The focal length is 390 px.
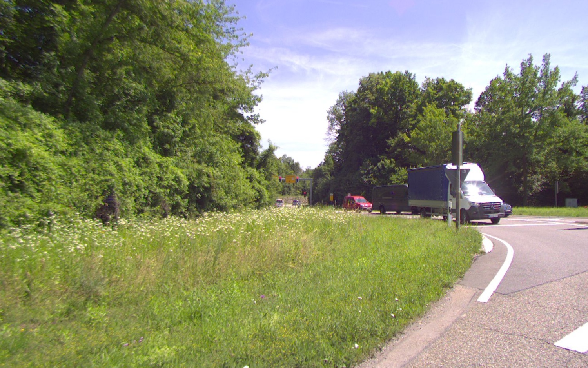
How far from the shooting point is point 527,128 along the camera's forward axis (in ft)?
130

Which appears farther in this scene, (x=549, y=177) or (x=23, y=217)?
(x=549, y=177)

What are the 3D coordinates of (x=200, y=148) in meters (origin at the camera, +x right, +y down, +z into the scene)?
(-4.06, -1.47, 17.17)

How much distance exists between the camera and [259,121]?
25.6 metres

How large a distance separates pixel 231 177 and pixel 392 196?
17.9 meters

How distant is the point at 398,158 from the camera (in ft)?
202

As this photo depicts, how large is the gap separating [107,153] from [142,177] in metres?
1.47

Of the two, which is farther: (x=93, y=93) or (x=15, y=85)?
(x=93, y=93)

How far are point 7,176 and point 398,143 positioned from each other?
61.0m

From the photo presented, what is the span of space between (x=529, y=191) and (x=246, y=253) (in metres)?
46.4

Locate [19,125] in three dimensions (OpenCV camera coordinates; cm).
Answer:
(-672, -137, 978)

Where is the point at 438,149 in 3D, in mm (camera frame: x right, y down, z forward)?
(17923, -4132, 47697)

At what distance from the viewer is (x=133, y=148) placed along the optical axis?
42.1 feet

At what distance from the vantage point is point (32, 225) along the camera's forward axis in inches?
293

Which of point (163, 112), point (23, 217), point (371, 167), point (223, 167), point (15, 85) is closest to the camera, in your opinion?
point (23, 217)

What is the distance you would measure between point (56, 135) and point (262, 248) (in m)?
6.67

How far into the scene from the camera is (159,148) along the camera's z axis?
16.3 m

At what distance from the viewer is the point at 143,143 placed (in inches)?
530

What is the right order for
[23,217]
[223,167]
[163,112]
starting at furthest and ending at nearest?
[223,167]
[163,112]
[23,217]

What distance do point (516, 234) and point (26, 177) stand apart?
14.8 metres

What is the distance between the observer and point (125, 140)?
12.8m

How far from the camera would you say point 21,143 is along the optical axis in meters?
8.80

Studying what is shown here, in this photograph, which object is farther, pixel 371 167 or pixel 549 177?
pixel 371 167
